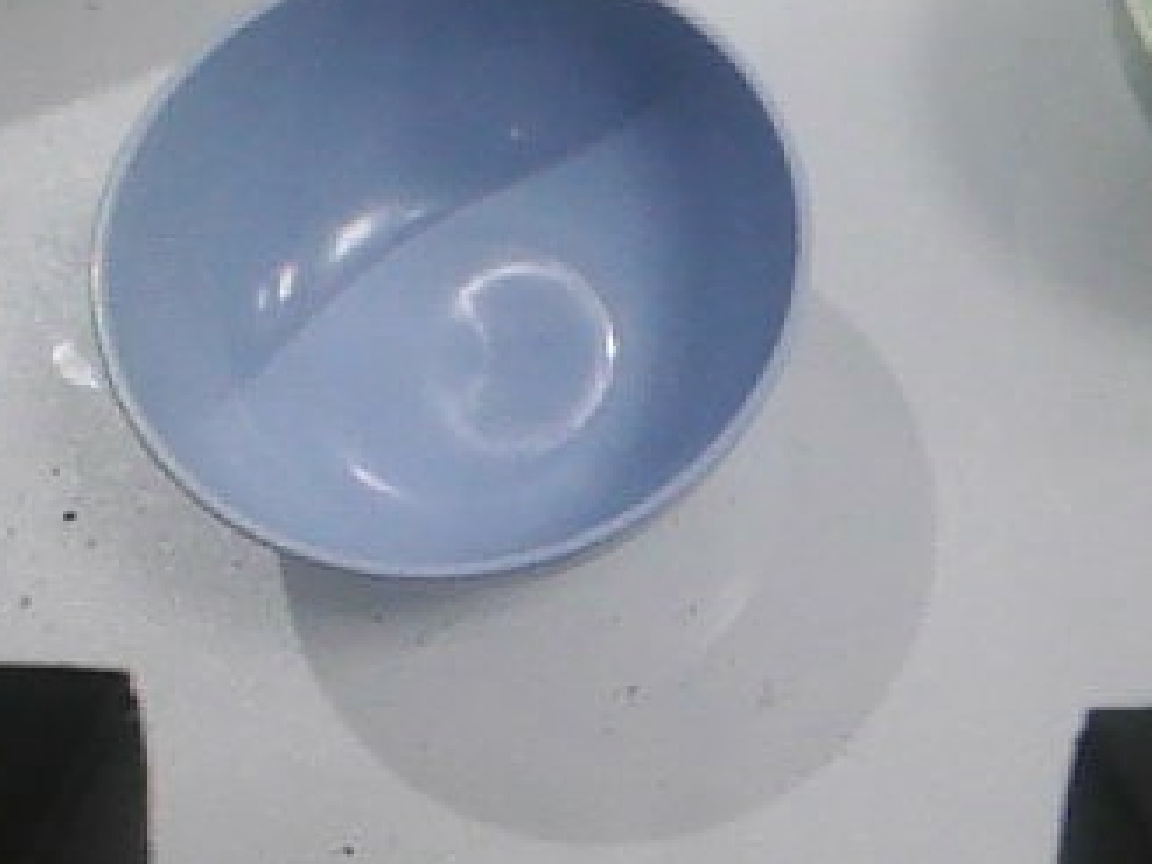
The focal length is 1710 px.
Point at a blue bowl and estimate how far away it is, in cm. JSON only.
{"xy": [449, 250], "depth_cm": 37.3}
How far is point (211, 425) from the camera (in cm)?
33.8
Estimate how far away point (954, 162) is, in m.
0.38
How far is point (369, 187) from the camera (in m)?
0.37
